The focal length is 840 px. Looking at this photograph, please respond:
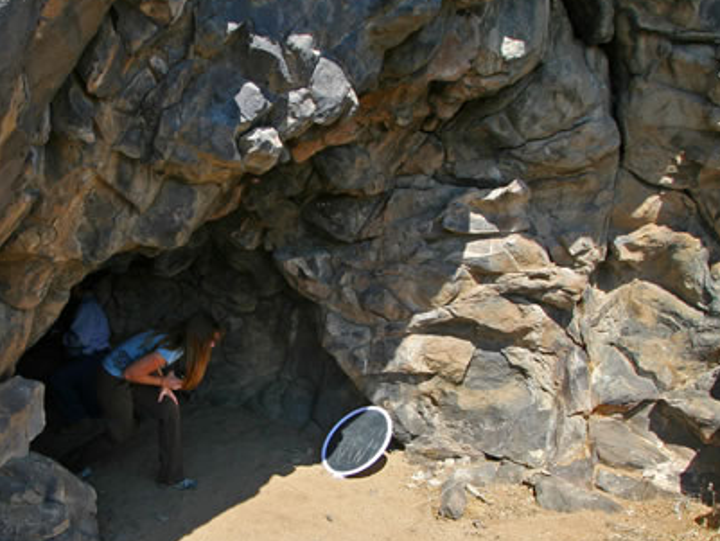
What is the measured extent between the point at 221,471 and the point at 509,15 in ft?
12.7

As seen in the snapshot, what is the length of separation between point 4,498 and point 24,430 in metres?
0.40

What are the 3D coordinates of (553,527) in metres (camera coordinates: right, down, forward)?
(1.32, 1.78, 5.81)

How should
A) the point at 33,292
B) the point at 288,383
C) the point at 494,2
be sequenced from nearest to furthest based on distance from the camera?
the point at 33,292 → the point at 494,2 → the point at 288,383

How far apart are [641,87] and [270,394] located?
3.88 m

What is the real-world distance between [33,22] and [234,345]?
15.1ft

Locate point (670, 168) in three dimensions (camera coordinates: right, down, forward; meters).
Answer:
(2.34, -0.75, 6.83)

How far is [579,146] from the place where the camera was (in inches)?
262

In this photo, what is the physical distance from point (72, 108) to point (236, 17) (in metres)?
1.01

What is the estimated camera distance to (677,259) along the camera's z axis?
22.7 feet

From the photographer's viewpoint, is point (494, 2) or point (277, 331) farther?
point (277, 331)

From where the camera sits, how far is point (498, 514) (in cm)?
595

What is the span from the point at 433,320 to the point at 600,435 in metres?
1.58

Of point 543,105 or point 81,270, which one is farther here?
point 543,105

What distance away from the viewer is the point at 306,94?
4.94 m

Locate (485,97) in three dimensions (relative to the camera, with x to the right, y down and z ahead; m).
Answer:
(0.90, -1.26, 6.52)

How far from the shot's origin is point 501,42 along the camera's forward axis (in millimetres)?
6026

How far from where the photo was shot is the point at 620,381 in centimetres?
692

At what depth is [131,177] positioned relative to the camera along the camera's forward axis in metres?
4.65

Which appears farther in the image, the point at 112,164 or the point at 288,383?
the point at 288,383

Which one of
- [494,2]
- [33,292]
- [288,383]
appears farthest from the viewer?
[288,383]

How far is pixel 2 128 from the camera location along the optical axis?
132 inches

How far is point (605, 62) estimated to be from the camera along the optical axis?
681cm
